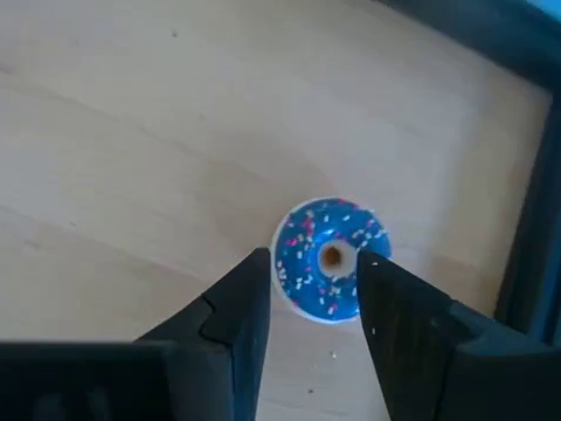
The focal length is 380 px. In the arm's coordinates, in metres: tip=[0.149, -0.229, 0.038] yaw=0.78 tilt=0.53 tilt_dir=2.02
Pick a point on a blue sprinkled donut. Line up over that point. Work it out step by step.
Blue sprinkled donut: at (330, 228)
Where the gripper would land: (302, 273)
Error right in the picture ≈ 0.009 m
Error up in the picture ≈ 0.015 m
Picture right, in the arm's axes = (cos(yaw), sin(yaw)) = (cos(0.78), sin(0.78)) = (0.711, 0.703)
Picture up, in the arm's axes = (-sin(yaw), cos(yaw)) = (-0.703, 0.711)
Move = error right × picture right + error up × picture up = 0.009 × (0.711, 0.703) + 0.015 × (-0.703, 0.711) = (-0.004, 0.017) m
Goal = tip + move = (0.149, -0.229) + (-0.004, 0.017) = (0.145, -0.212) m
Length of the move = √((-0.004)² + 0.017²) = 0.017 m
Lined up to begin with (within 0.02 m)? 0.017 < 0.02, so yes
